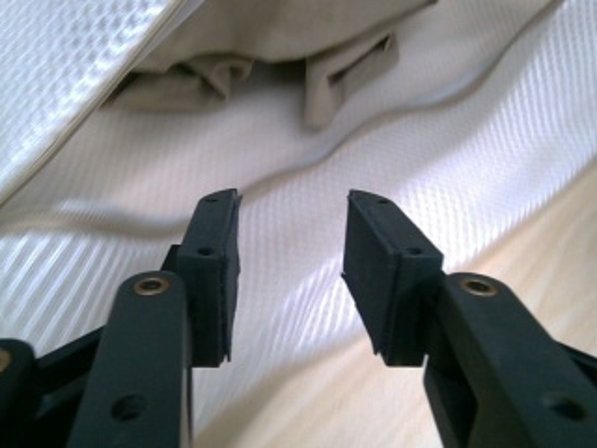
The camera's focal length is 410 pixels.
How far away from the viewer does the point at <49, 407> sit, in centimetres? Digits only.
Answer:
5.7
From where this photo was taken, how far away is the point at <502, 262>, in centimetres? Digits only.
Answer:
19.3
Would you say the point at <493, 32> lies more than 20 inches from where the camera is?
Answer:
No.
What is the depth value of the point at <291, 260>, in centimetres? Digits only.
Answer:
16.8
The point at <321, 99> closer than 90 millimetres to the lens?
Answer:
No.
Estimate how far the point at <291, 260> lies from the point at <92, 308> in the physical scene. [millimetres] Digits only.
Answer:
79
